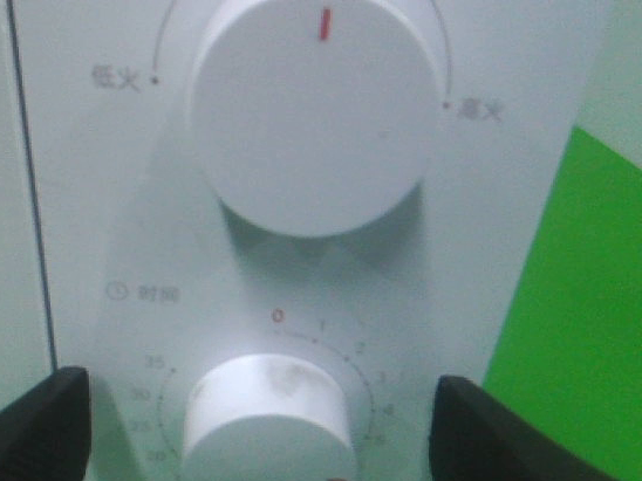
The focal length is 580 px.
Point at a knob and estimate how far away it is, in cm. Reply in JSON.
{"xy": [268, 457], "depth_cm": 11.4}
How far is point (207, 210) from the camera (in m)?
0.10
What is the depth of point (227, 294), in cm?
11.4
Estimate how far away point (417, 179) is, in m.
0.09
